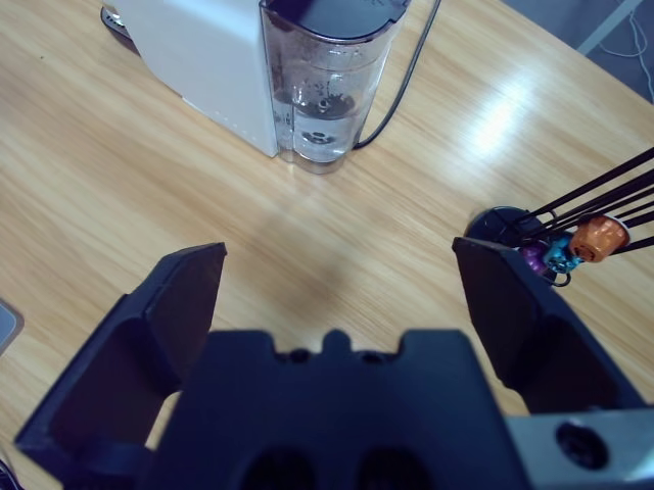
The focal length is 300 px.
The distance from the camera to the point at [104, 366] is 2.5 in.
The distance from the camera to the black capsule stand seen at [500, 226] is 13.5 in.
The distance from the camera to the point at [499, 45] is 16.6 in.
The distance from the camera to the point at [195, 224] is 12.4 in.
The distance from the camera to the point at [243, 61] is 8.7 in.
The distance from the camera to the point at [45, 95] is 12.8 in.
